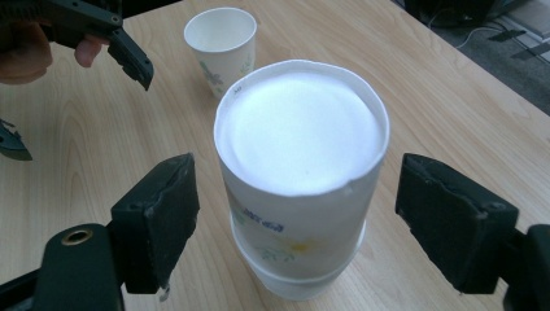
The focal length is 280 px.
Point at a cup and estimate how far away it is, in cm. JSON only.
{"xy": [221, 30], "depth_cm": 30.8}
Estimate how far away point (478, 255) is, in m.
0.07
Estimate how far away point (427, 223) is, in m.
0.08
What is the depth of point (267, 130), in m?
0.09
